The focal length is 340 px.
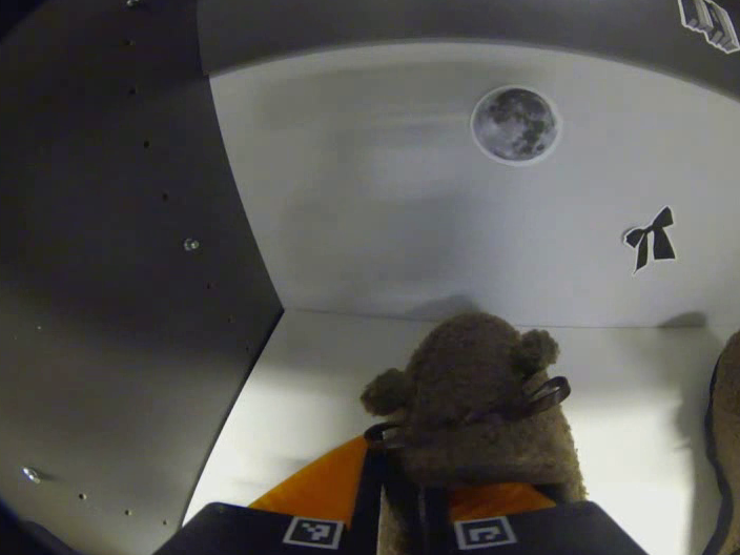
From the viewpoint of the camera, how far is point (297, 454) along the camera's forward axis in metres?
0.167

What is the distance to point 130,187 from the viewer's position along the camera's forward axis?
0.380 ft

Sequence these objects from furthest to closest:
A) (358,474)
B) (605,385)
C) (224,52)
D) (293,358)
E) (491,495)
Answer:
(293,358), (605,385), (224,52), (358,474), (491,495)

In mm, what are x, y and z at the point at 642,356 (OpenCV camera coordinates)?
(193, 66, 175)

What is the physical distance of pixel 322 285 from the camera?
0.236 meters

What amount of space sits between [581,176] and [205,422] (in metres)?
0.258

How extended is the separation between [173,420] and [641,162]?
0.286 meters

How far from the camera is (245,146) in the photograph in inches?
6.69

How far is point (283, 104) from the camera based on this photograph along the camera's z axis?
0.148m

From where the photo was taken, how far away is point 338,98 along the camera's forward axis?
141 millimetres

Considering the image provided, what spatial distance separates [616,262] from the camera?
164 millimetres

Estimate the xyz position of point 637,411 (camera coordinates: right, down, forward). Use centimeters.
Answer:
(16.5, 9.8, 14.5)

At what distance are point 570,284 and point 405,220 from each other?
0.374 ft

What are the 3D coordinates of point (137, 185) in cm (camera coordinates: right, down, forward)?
(-10.6, -4.6, 11.9)

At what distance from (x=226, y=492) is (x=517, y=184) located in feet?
0.833

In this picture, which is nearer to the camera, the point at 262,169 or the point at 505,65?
the point at 505,65

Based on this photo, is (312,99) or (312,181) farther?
(312,181)

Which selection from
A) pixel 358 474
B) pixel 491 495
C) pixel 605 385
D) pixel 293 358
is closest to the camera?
pixel 491 495

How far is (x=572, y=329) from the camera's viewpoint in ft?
0.685

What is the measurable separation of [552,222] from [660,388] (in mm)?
155

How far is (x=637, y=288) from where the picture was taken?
0.171 metres

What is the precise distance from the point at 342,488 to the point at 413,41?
0.640ft

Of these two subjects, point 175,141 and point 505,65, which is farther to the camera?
point 175,141
